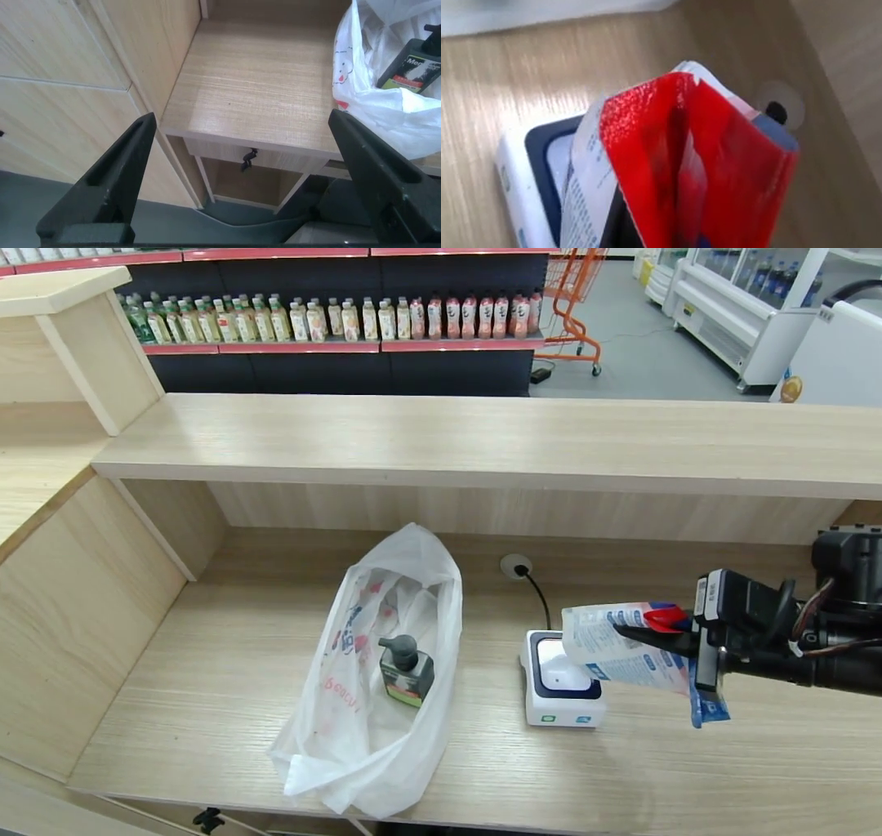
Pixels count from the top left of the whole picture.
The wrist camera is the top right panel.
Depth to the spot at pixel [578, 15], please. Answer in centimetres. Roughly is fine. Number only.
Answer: 35
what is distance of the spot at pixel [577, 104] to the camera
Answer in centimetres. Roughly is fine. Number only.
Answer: 32
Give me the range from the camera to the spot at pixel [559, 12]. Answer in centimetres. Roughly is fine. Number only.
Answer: 34
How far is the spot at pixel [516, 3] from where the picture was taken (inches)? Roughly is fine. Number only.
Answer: 13
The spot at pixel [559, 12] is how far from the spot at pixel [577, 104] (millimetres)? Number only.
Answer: 84
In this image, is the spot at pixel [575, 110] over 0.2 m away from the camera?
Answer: yes
